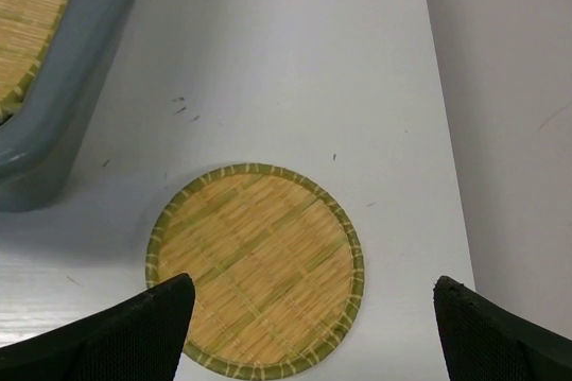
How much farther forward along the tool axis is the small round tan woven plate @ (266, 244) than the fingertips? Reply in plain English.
Along the gripper's pointing direction, the small round tan woven plate @ (266, 244) lies ahead of the fingertips by 0.14 meters.
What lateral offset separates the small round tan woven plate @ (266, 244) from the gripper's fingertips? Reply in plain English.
The off-center distance of the small round tan woven plate @ (266, 244) from the gripper centerline is 0.05 meters left.
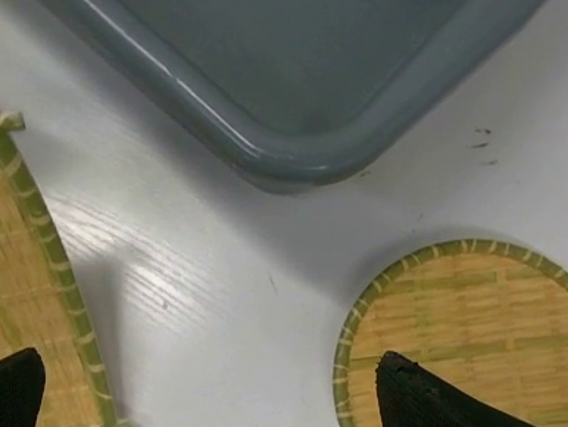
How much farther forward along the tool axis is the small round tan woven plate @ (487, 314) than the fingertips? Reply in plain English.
Along the gripper's pointing direction, the small round tan woven plate @ (487, 314) lies ahead of the fingertips by 0.14 meters.
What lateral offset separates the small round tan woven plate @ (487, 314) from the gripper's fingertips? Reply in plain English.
The off-center distance of the small round tan woven plate @ (487, 314) from the gripper centerline is 0.16 meters right.
